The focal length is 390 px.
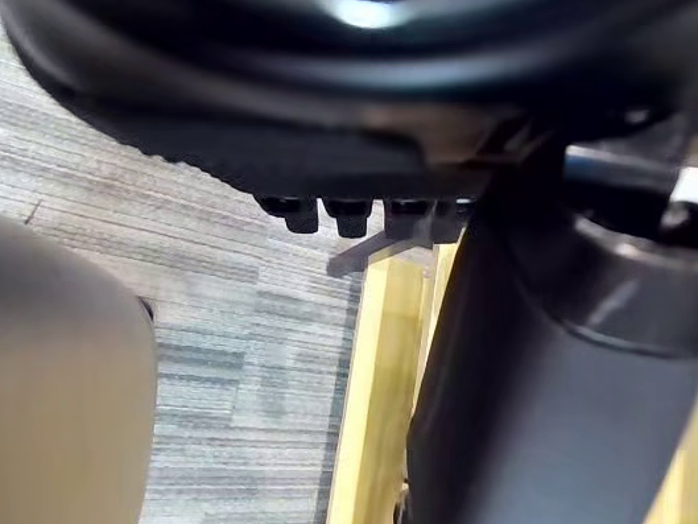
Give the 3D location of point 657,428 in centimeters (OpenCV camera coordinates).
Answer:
(3.1, 1.7, 3.7)

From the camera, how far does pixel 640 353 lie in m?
0.04

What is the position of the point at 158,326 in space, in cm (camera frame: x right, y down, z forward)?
(-24.1, 8.3, 52.5)

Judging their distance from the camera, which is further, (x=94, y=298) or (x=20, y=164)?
(x=20, y=164)

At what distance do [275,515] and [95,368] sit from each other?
1.665 feet

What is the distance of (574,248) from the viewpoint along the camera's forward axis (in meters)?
0.04

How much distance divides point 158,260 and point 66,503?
40.5 cm

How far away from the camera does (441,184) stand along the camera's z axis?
0.193 feet

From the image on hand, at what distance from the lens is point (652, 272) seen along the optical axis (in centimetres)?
3.5

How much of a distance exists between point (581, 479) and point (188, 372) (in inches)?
21.89

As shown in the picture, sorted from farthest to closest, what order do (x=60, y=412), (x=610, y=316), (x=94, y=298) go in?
(x=94, y=298), (x=60, y=412), (x=610, y=316)

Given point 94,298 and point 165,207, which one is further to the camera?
point 165,207

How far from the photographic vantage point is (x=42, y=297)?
0.13m

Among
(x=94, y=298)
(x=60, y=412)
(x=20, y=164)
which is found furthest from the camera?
(x=20, y=164)

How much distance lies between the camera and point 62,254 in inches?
6.85

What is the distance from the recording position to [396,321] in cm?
51.7

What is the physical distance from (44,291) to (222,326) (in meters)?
0.43

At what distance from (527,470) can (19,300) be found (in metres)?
0.14

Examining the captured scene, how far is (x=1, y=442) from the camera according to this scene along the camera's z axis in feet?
0.44

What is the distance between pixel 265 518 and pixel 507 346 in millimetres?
622

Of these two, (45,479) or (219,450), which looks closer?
(45,479)

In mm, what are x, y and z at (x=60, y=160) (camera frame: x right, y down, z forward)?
(-342, -120, 510)

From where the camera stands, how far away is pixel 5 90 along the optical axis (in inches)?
19.65
